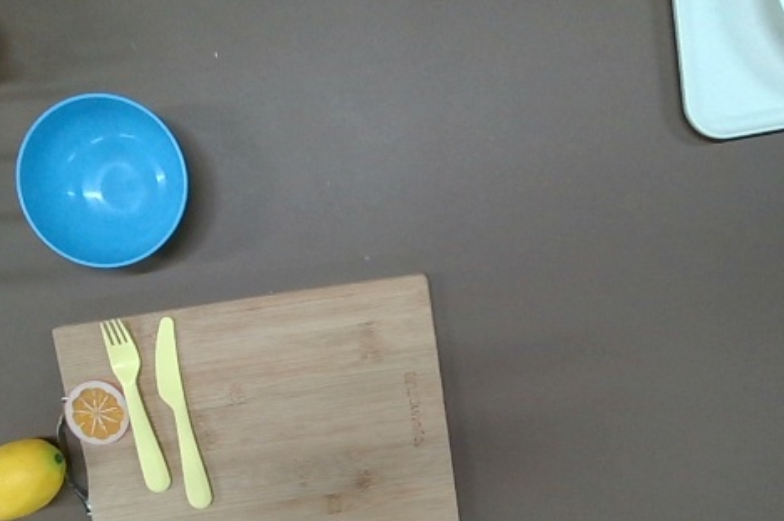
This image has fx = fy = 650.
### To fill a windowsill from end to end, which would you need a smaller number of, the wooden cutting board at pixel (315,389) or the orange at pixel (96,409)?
the wooden cutting board

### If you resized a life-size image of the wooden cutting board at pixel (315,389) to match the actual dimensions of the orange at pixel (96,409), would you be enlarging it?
no

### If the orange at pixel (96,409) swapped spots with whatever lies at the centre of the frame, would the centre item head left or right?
left

